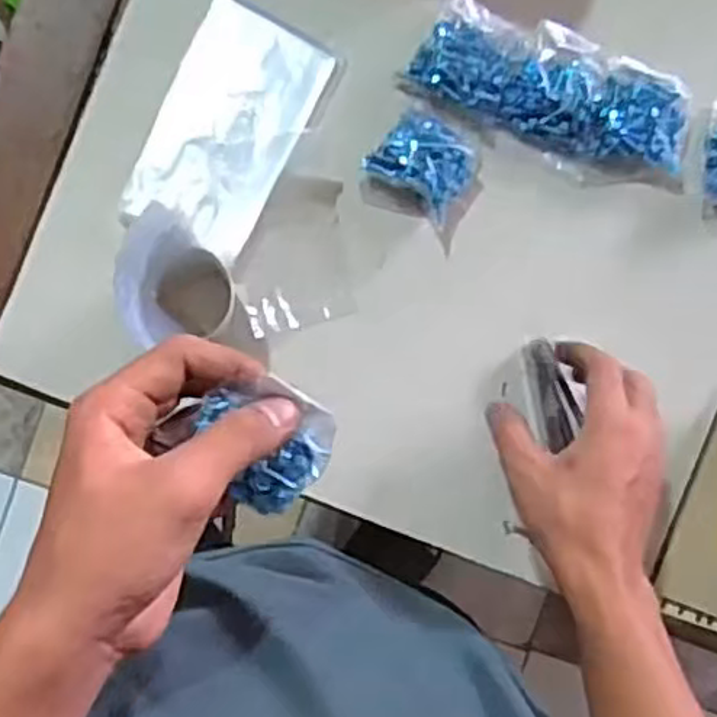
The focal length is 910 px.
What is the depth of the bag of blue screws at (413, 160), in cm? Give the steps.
Edge pixels: (383, 137), (471, 197)
Actual size ≈ 6.9 cm
Size in pixels = sqrt((471 - 383)^2 + (197 - 137)^2) = 107 px
Distance from the camera = focal length * actual size / size in pixels = 910 * 6.9 / 107 = 58.7 cm
